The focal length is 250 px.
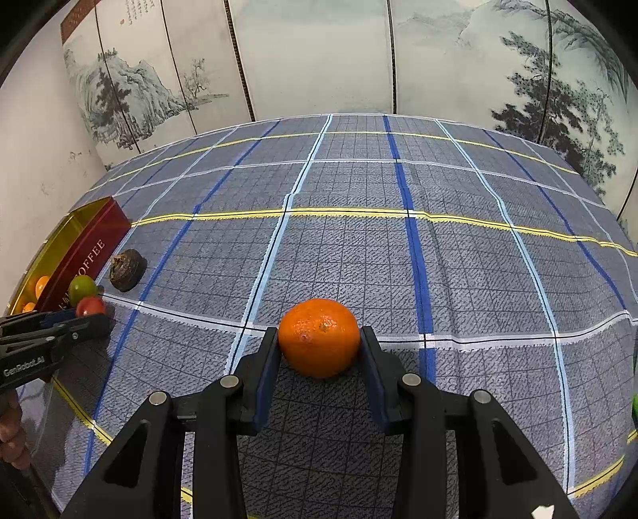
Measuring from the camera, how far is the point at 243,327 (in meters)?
0.140

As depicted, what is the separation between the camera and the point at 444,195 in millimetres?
201

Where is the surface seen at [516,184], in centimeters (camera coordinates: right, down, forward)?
(24.4, -10.6, 21.1)

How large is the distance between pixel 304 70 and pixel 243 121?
1.044 feet

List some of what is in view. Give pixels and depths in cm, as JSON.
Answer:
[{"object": "painted folding screen", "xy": [319, 60], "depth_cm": 54.7}, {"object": "orange mandarin", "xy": [319, 339], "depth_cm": 9.9}]

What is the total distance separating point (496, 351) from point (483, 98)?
2.501 feet

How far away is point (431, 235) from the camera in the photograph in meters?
0.169

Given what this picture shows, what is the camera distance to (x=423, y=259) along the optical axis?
0.155 m

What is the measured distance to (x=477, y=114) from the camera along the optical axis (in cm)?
50.8

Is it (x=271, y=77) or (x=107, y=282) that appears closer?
(x=107, y=282)

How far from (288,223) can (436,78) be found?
0.713 m

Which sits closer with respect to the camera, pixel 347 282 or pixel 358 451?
pixel 358 451

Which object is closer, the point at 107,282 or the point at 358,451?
the point at 358,451

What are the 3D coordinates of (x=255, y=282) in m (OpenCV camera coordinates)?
(-0.041, 0.008, 0.161)

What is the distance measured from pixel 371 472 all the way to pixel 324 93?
868 millimetres

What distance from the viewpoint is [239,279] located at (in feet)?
0.542

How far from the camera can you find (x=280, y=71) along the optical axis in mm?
593

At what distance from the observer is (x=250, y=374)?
0.081 m
